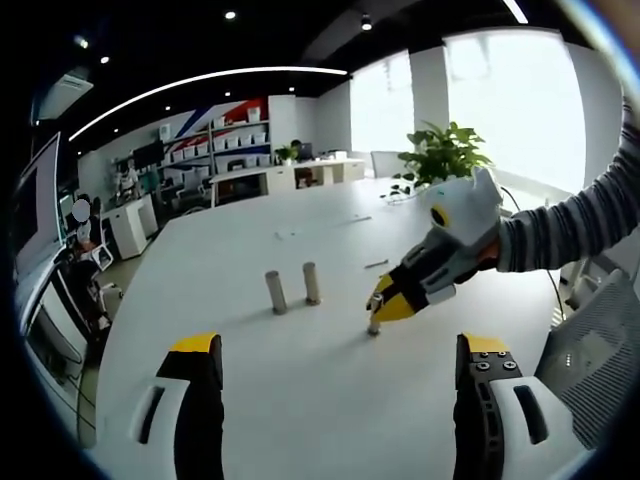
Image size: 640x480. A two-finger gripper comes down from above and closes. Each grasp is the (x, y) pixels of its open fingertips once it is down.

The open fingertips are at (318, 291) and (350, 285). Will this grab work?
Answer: No

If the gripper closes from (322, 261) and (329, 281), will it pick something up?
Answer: No

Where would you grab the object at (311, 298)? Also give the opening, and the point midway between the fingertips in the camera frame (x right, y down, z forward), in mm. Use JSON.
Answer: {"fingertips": [[291, 290], [330, 277]], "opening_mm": 64, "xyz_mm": [-33, 57, 303]}

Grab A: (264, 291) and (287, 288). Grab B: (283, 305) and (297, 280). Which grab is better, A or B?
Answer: A

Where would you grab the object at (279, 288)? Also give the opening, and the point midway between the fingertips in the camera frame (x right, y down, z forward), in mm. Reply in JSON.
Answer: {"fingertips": [[262, 295], [289, 289]], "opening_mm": 41, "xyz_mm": [-82, 68, 287]}

